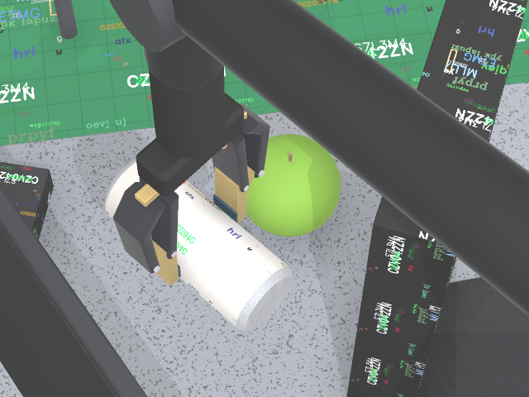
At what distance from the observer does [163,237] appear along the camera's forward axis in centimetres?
85.1

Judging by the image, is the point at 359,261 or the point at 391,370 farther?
the point at 359,261

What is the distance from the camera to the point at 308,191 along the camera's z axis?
106.1cm

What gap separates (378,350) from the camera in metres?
0.953

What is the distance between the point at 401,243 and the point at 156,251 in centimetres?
15.8

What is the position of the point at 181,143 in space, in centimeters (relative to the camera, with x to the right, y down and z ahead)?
(-4.7, -3.1, 77.4)

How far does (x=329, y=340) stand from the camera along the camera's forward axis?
1073 millimetres

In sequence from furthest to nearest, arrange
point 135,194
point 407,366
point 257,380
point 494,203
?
point 257,380 > point 407,366 > point 135,194 > point 494,203

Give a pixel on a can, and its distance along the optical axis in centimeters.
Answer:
(218, 256), 88.9 centimeters

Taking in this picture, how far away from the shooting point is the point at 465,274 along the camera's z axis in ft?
3.617

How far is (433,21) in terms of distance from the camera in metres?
2.248

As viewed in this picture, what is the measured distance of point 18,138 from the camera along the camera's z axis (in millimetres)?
2131

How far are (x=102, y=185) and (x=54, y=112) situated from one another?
104.0 cm

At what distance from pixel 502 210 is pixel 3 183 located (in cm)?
67.4

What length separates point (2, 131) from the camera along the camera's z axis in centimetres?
213.8

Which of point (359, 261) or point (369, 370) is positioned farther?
point (359, 261)

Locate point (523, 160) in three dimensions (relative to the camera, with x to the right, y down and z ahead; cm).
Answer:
(22.0, -3.2, 115.6)

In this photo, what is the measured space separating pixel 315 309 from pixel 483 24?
0.306 meters
